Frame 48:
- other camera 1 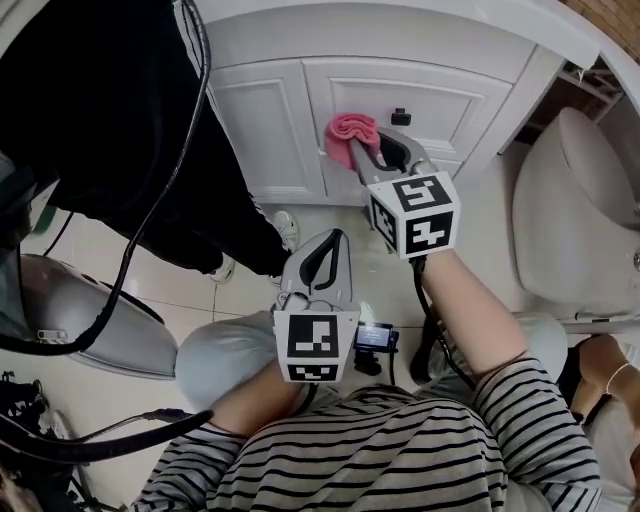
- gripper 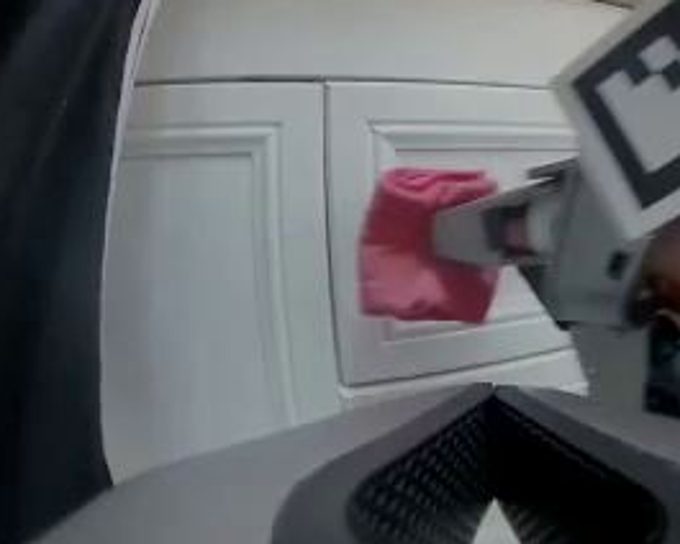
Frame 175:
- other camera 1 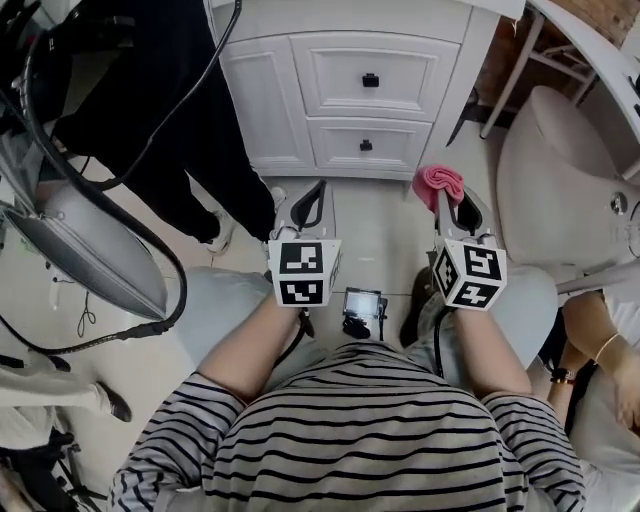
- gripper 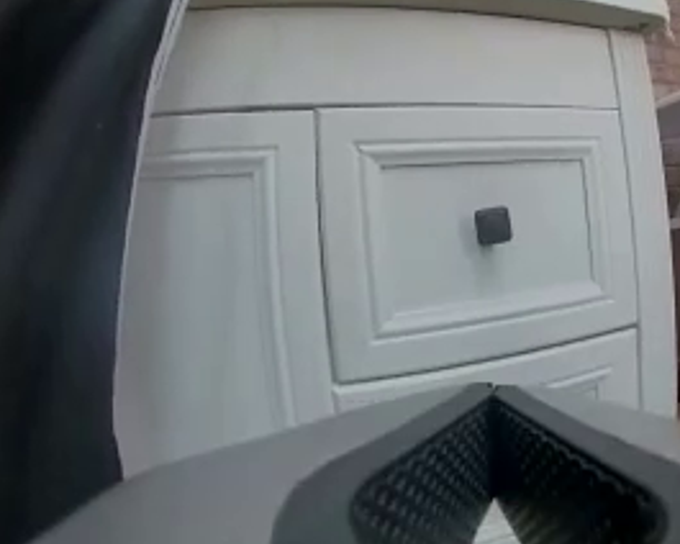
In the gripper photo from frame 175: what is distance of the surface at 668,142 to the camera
72.0 cm
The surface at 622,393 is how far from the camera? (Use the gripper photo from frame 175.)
32.0 cm
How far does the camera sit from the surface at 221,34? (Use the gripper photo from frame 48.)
26.0 cm
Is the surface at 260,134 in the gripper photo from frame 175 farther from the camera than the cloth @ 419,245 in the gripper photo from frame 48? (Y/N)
Y
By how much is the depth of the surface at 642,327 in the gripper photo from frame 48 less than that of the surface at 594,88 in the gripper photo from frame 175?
17.3 cm
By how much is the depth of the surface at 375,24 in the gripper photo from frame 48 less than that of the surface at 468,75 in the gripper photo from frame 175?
4.2 cm
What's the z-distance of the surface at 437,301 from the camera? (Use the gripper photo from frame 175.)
32.0 cm
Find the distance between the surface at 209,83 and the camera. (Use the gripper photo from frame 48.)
26.6 cm
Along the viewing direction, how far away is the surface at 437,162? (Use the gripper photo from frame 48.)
27.3 cm
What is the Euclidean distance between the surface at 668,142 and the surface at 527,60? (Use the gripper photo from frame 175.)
81.0 cm
